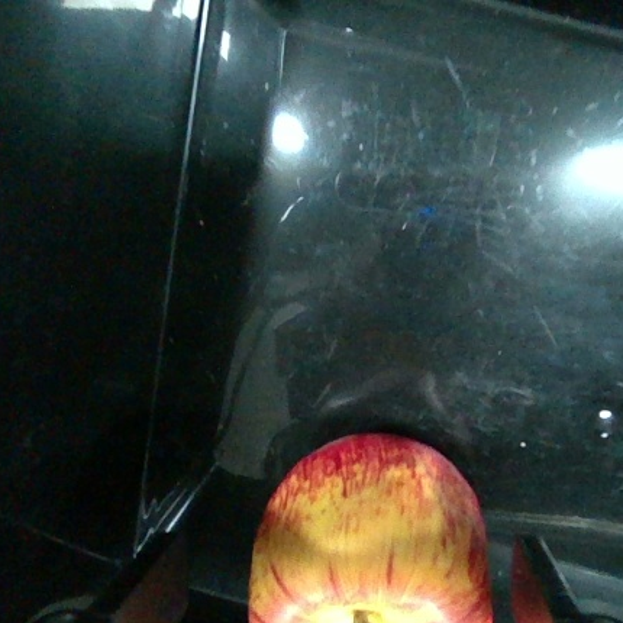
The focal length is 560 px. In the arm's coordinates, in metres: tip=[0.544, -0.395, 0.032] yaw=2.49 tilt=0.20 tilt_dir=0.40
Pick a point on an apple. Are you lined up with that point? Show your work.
Apple: pixel (368, 567)
Spot straight below the gripper: (349, 566)
Gap right in the picture ≈ 0.010 m
Gap up in the picture ≈ 0.019 m
Picture right, in the arm's axes = (cos(yaw), sin(yaw)) = (cos(2.49), sin(2.49)) = (-0.795, 0.606)
Picture up, in the arm's axes = (-sin(yaw), cos(yaw)) = (-0.606, -0.795)
Move = gap right · picture right + gap up · picture up = 0.010 · (-0.795, 0.606) + 0.019 · (-0.606, -0.795) = (-0.019, -0.009) m
New position = tip + move = (0.544, -0.395) + (-0.019, -0.009) = (0.525, -0.404) m
Distance to move = √((-0.019)² + (-0.009)²) = 0.021 m
Lined up (within 0.02 m)? 0.021 ≥ 0.02, so no
